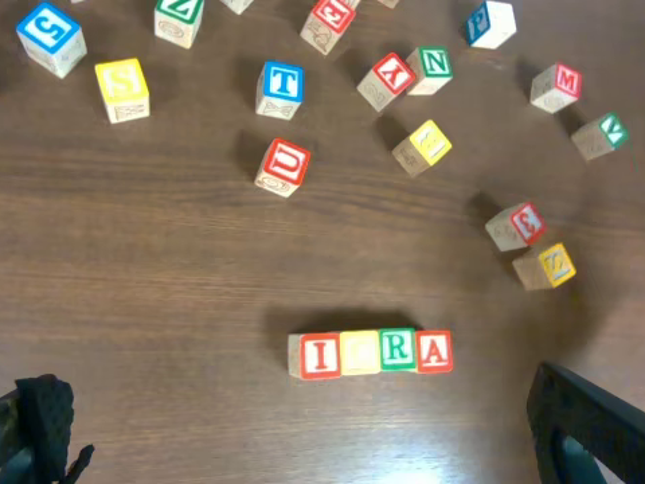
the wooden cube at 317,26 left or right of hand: right
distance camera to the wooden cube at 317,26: 0.368m
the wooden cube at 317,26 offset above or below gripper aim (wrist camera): up: 0.075m
